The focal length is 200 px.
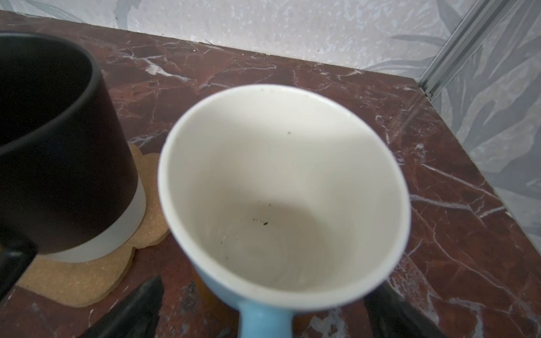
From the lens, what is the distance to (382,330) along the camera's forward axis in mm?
84

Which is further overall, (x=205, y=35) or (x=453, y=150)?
(x=205, y=35)

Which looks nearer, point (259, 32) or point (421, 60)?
point (259, 32)

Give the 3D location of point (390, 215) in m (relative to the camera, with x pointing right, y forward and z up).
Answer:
(0.039, 0.068, -0.014)

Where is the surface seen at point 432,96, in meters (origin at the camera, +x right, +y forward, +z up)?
(0.325, 0.428, 0.137)

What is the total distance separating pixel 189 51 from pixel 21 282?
32.4cm

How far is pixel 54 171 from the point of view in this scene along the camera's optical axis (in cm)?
7.3

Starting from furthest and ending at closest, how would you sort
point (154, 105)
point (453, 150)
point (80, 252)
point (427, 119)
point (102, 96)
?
1. point (427, 119)
2. point (453, 150)
3. point (154, 105)
4. point (80, 252)
5. point (102, 96)

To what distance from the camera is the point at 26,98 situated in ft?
0.364

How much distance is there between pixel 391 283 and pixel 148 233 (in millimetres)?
192

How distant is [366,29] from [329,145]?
1.260 ft

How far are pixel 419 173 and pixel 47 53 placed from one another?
0.329 meters

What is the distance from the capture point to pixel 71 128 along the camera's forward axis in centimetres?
7.2

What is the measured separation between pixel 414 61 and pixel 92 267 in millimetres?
554

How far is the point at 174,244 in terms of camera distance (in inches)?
6.06

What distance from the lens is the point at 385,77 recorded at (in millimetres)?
378

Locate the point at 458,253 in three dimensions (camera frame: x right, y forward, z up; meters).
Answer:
(0.168, 0.192, -0.071)

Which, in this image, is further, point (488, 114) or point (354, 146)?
point (488, 114)

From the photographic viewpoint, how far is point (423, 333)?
6.4 cm

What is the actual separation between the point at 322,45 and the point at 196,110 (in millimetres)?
398

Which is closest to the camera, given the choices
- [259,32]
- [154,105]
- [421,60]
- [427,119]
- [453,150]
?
[154,105]

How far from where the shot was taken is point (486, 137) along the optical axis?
335mm

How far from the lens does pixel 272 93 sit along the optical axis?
0.308 ft
